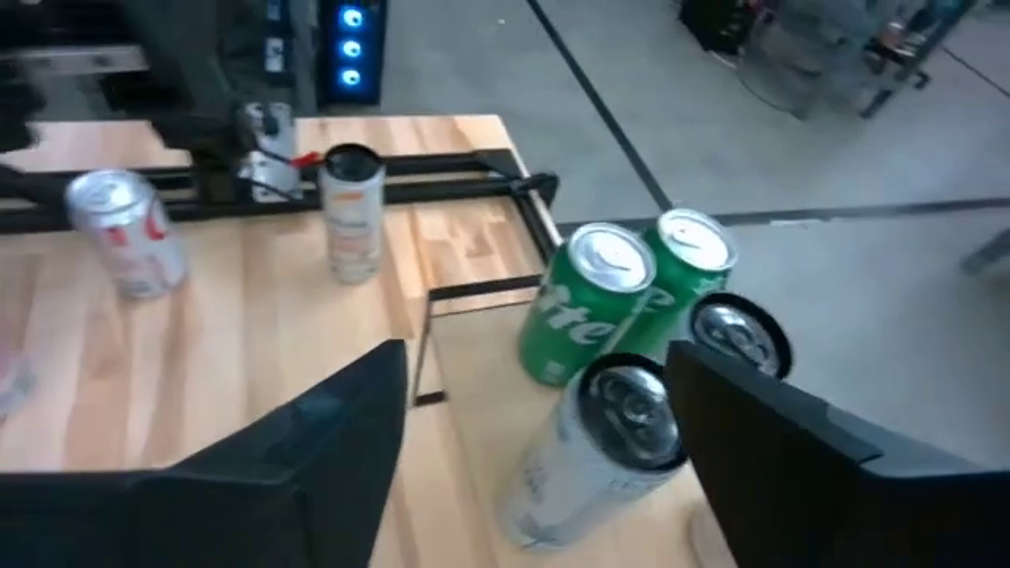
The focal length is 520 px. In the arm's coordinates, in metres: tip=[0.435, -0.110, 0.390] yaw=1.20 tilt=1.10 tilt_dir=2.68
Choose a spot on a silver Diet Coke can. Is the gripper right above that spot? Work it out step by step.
Silver Diet Coke can: at (352, 168)
Where the gripper would land: below the picture
Gap right in the picture ≈ -0.113 m
Gap up in the picture ≈ 0.337 m
Picture right, in the arm's axes = (cos(yaw), sin(yaw)) = (cos(1.20), sin(1.20)) = (0.362, 0.932)
Picture up, in the arm's axes = (-sin(yaw), cos(yaw)) = (-0.932, 0.362)
Move = gap right × picture right + gap up × picture up = -0.113 × (0.362, 0.932) + 0.337 × (-0.932, 0.362) = (-0.355, 0.017) m
New position = tip + move = (0.435, -0.110) + (-0.355, 0.017) = (0.080, -0.093) m
Length of the move = √((-0.355)² + 0.017²) = 0.355 m
Lined up (within 0.02 m)? 0.355 ≥ 0.02, so no
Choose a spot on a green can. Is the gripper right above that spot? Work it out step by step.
Green can: at (602, 270)
Where the gripper would land: below the picture
Gap right in the picture ≈ 0.071 m
Gap up in the picture ≈ 0.149 m
Picture right, in the arm's axes = (cos(yaw), sin(yaw)) = (cos(1.20), sin(1.20)) = (0.362, 0.932)
Picture up, in the arm's axes = (-sin(yaw), cos(yaw)) = (-0.932, 0.362)
Move = gap right × picture right + gap up × picture up = 0.071 × (0.362, 0.932) + 0.149 × (-0.932, 0.362) = (-0.113, 0.120) m
New position = tip + move = (0.435, -0.110) + (-0.113, 0.120) = (0.322, 0.010) m
Length of the move = √((-0.113)² + 0.120²) = 0.165 m
Lined up (within 0.02 m)? 0.165 ≥ 0.02, so no
